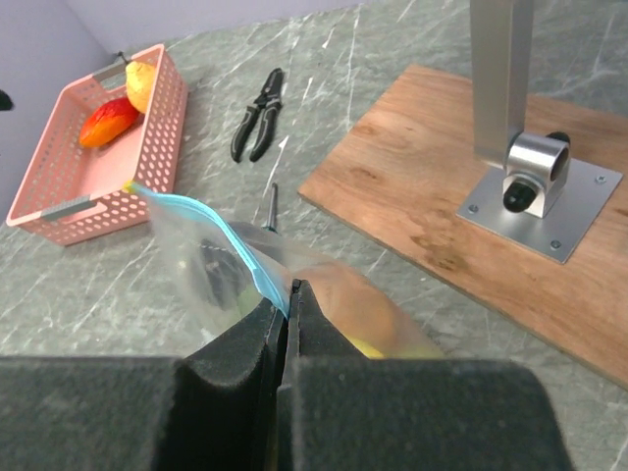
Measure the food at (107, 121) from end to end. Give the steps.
Real size: about 10.1 cm
Opposite edges: (80, 142), (130, 105)
Size in the image = sqrt((130 - 80)^2 + (142 - 105)^2) = 62 px
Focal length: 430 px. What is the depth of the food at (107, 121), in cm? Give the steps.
Distance from the camera = focal length * real size / size in the image = 430 * 10.1 / 62 = 70.0 cm
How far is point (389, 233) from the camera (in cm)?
41.7
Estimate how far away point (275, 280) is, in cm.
12.6
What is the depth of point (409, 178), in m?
0.441
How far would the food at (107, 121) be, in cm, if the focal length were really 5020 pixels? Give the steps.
Distance from the camera = focal length * real size / size in the image = 5020 * 10.1 / 62 = 817.8 cm
